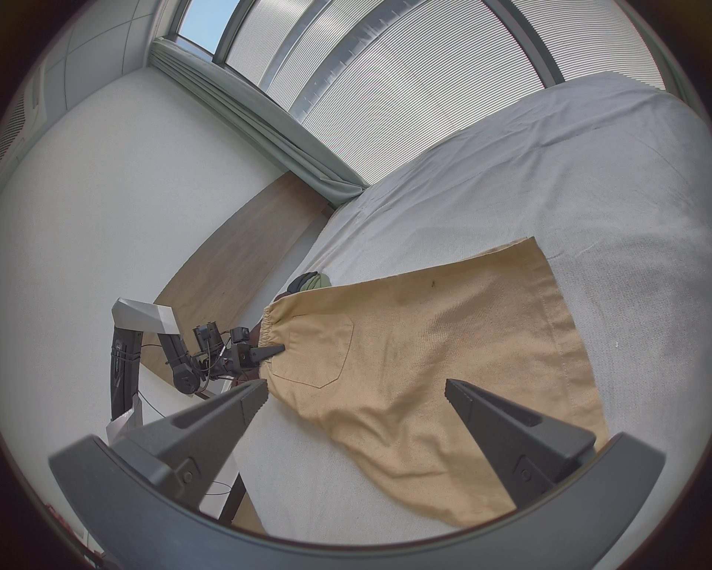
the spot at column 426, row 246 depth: 33.7cm
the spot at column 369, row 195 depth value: 99.7cm
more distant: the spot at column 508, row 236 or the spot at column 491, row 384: the spot at column 508, row 236
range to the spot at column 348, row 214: 101.6cm
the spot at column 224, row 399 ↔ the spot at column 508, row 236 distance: 31.9cm
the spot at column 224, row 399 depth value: 6.2cm
